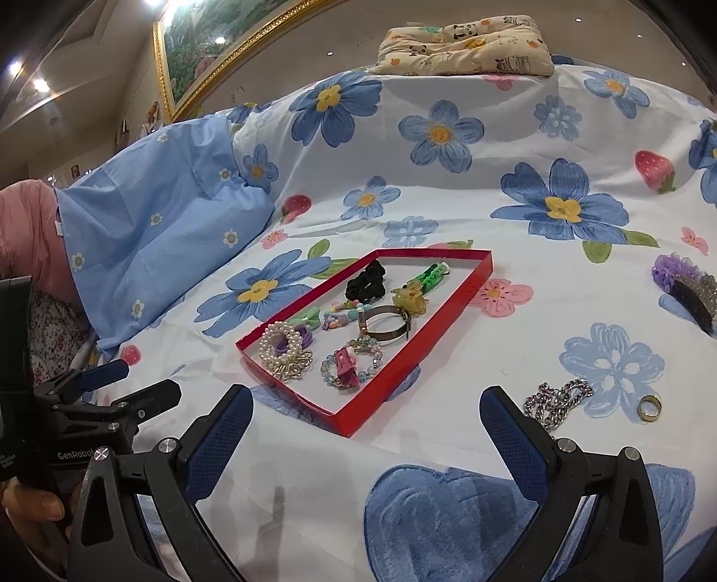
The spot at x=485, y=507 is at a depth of ten centimetres.
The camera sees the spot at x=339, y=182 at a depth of sixty-five centimetres.
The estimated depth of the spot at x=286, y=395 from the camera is twenty-five centimetres.
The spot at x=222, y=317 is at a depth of forty-five centimetres.
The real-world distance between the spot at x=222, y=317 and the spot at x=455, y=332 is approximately thirty-nine centimetres.
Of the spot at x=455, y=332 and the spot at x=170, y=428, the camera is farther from the spot at x=455, y=332.
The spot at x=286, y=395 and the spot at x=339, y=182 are fifty-seven centimetres apart.
